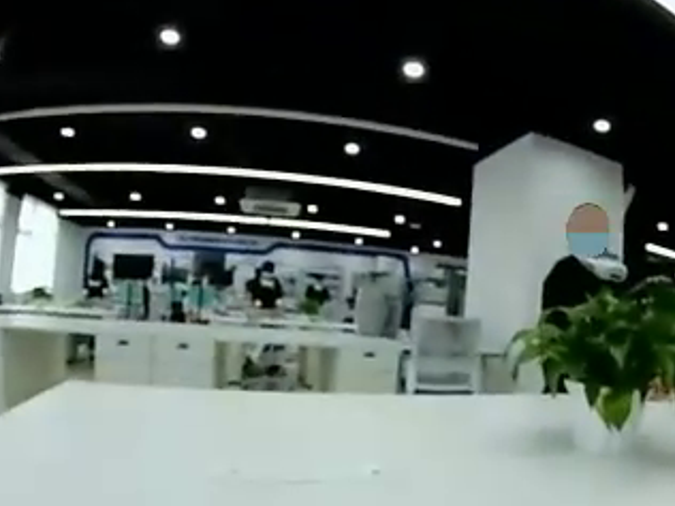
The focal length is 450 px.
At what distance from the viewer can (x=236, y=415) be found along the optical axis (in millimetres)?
861

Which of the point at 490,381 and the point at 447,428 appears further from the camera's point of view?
the point at 490,381

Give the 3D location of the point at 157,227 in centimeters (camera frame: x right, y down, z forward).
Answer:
(-229.3, -39.2, 543.3)

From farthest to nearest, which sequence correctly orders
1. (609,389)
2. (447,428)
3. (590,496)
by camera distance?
(447,428), (609,389), (590,496)

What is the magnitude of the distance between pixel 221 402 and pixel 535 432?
2.288ft

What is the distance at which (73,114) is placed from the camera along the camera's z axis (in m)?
3.691

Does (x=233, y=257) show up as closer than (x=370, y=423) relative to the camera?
No

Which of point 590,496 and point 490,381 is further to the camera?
point 490,381

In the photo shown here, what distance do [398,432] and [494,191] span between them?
3451 millimetres

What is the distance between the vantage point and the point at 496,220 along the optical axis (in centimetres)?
374.3

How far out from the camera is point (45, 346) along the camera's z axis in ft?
9.715

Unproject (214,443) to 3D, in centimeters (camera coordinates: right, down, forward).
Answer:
(-20.8, 29.9, 67.0)

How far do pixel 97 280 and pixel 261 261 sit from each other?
2237 millimetres

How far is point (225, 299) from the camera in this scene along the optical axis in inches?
206.14

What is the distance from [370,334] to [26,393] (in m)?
2.750

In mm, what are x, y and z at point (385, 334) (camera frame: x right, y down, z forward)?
(384, 650, 3563)

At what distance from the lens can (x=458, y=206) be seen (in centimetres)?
523.4

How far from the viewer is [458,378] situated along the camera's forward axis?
9.613ft

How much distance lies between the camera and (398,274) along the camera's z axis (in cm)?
530.0

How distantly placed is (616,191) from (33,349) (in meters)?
4.827

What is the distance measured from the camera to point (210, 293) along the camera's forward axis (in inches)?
206.09

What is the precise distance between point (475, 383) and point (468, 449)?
2.395 m

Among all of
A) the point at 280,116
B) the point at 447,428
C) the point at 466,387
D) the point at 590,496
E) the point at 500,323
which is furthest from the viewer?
the point at 280,116
